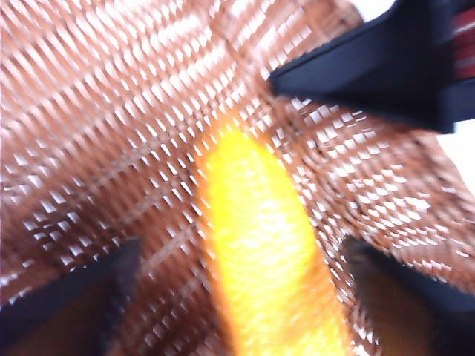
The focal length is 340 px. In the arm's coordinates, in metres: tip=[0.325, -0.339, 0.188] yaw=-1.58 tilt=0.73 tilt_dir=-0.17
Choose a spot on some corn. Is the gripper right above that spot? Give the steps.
Corn: at (267, 253)
Spot straight below the gripper: (242, 246)
Error right in the picture ≈ 0.003 m
Error up in the picture ≈ -0.008 m
Picture right, in the arm's axes = (cos(yaw), sin(yaw)) = (cos(-1.58), sin(-1.58)) = (-0.009, -1.000)
Picture up, in the arm's axes = (-sin(yaw), cos(yaw)) = (1.000, -0.009)
Move = error right · picture right + error up · picture up = 0.003 · (-0.009, -1.000) + (-0.008) · (1.000, -0.009) = (-0.008, -0.003) m
Target = tip + move = (0.325, -0.339) + (-0.008, -0.003) = (0.317, -0.342) m
Length of the move = √((-0.008)² + (-0.003)²) = 0.009 m
Lined up (within 0.02 m)? 0.009 < 0.02, so yes
